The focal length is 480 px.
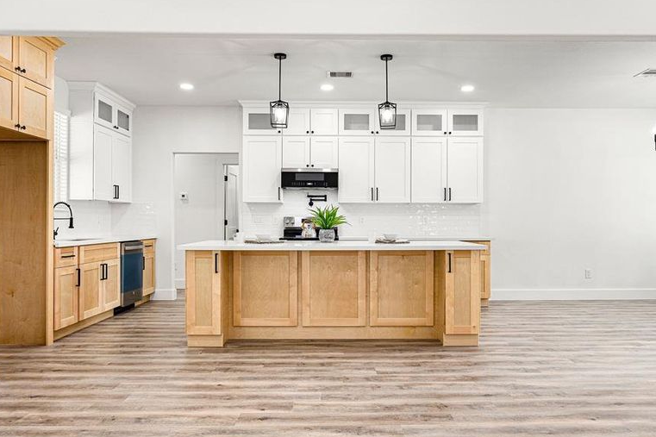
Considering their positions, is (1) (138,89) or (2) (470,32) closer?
(2) (470,32)

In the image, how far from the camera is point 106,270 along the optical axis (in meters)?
5.21

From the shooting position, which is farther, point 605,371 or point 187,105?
point 187,105

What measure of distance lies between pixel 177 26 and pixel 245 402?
2385 millimetres

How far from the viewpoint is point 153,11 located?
3171mm

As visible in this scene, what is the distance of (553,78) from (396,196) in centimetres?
233

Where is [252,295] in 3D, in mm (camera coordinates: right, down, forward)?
(-667, 678, 4278)

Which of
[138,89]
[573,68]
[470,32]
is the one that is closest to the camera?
[470,32]

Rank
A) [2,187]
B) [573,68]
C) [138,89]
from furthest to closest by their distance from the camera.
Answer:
[138,89], [573,68], [2,187]

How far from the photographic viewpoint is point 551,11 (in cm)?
312

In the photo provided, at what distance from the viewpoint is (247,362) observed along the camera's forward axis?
11.9ft

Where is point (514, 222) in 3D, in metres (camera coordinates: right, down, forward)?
(2.64, 0.06, 6.78)

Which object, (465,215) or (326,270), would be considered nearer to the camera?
(326,270)

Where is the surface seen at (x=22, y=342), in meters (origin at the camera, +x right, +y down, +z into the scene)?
(-2.58, 1.05, 4.16)

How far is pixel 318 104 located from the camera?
645cm

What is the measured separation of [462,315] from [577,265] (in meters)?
3.62

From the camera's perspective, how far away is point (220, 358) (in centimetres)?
375

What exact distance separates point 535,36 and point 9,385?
407 centimetres

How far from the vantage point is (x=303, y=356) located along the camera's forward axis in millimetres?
3768

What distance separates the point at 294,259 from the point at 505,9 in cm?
251

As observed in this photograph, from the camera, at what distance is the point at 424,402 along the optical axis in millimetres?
2764

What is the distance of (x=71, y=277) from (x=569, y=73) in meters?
5.43

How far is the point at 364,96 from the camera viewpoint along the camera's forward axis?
616cm
